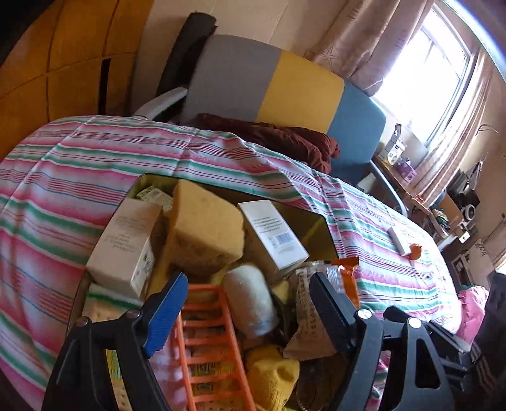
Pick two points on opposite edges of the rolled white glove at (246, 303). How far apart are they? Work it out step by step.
Real size: about 4.0 cm
Edges: (229, 309), (271, 295)
Size in pixels = sqrt((271 - 229)^2 + (309 - 295)^2) = 44 px
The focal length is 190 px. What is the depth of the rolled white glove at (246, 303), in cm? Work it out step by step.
Depth = focal length * real size / size in pixels = 190 * 4.0 / 44 = 17.3 cm
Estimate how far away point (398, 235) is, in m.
0.446
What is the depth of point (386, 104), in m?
0.989
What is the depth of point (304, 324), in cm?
14.6
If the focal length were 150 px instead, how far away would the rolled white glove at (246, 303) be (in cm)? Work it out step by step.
Depth = focal length * real size / size in pixels = 150 * 4.0 / 44 = 13.6 cm
